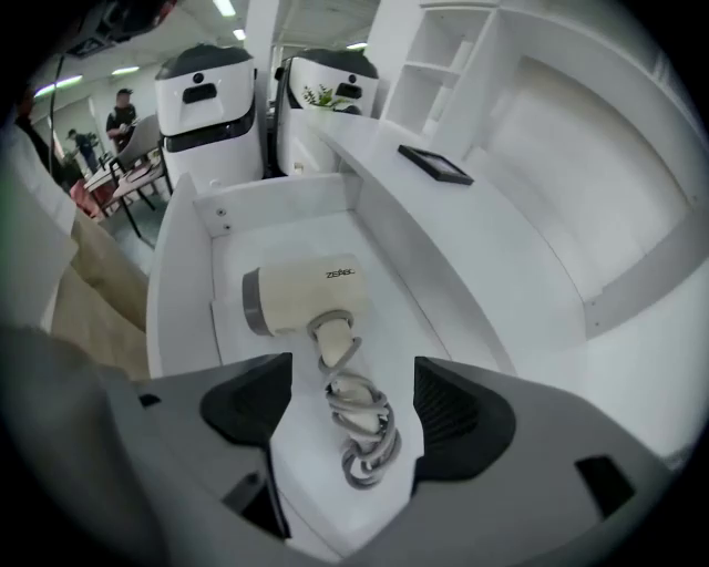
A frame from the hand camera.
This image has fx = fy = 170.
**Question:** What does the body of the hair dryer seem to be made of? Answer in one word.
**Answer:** Plastic

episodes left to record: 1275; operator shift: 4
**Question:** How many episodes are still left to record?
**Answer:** There are 1275 episodes left to record.

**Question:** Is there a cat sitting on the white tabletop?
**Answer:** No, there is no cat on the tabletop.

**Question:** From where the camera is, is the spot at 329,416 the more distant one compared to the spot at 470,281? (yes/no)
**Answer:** Yes.

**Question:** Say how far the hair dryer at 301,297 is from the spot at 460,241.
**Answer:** 17.3 cm.

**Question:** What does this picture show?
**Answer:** A gripper reaches over an open white drawer holding a cream-coloured hair dryer with its grey cord wrapped around the handle, with a white tabletop beside it and people in the background.

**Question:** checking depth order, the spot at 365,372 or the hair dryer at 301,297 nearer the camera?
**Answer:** The hair dryer at 301,297.

